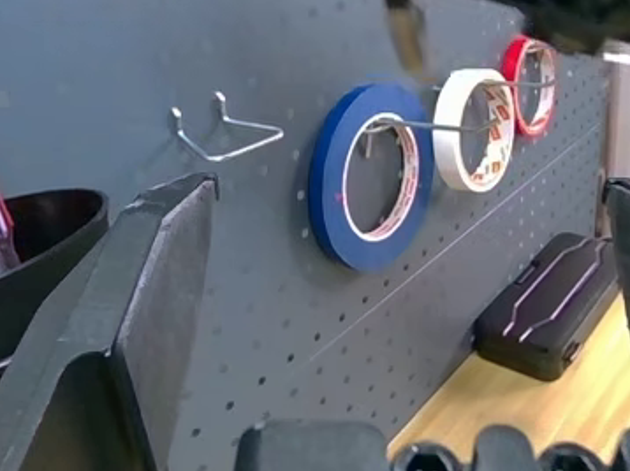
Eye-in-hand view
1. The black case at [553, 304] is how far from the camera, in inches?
24.2in, roughly.
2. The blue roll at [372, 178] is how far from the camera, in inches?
17.2in, roughly.
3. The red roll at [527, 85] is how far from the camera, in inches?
23.5in, roughly.
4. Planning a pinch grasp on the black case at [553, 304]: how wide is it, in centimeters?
Approximately 8.1cm.
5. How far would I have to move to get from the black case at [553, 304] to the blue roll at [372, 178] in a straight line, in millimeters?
About 267mm apart.
